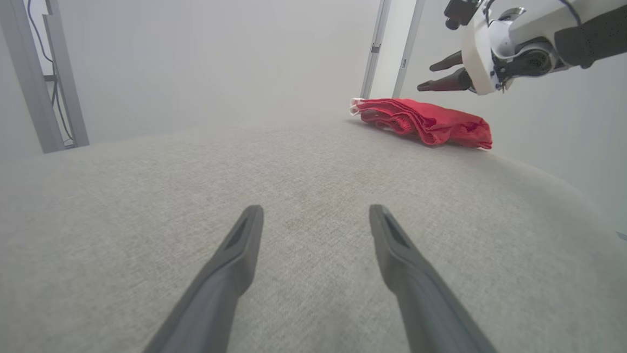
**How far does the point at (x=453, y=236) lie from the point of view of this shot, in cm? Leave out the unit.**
18.2

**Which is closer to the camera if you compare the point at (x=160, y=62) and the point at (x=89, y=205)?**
point at (x=89, y=205)

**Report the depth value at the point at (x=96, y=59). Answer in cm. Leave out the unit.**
44.5

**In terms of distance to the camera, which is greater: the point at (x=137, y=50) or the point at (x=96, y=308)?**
point at (x=137, y=50)

